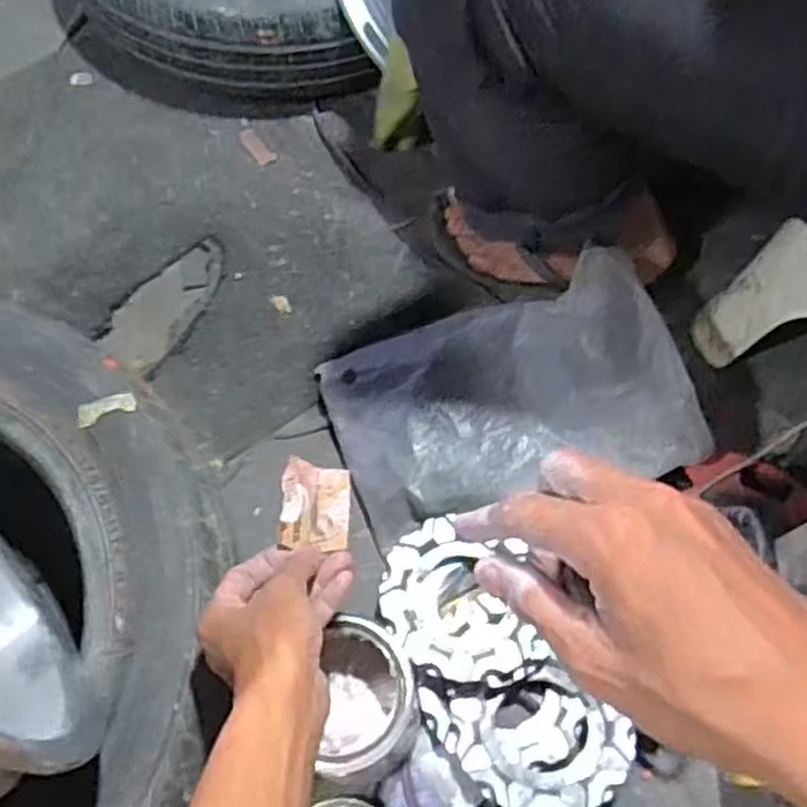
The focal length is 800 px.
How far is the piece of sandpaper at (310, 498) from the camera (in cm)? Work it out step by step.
Opposite edges: (292, 456), (292, 550)
True size ≈ 6.5 cm
Size in the image = 550 − 456 = 94 px
Depth = focal length × true size ÷ size in the image = 800 × 6.5 ÷ 94 = 55.3 cm
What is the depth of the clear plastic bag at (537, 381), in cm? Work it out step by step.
Opposite edges: (349, 470), (674, 340)
True size ≈ 30.8 cm
Size in the image = √((674 − 349)² + (470 − 340)²) = 350 px
Depth = focal length × true size ÷ size in the image = 800 × 30.8 ÷ 350 = 70.4 cm
